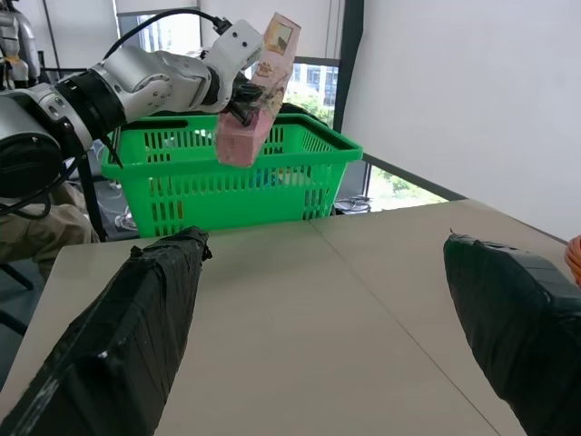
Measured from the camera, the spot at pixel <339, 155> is 612 millimeters away.
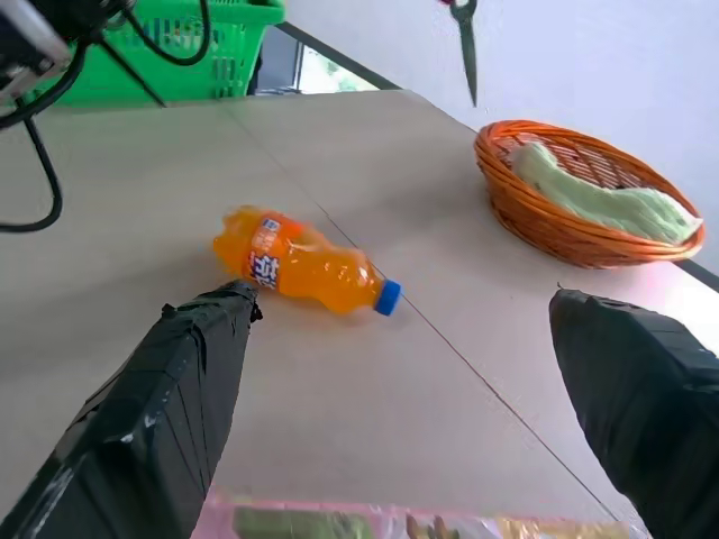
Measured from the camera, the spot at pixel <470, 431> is 315 millimeters away.
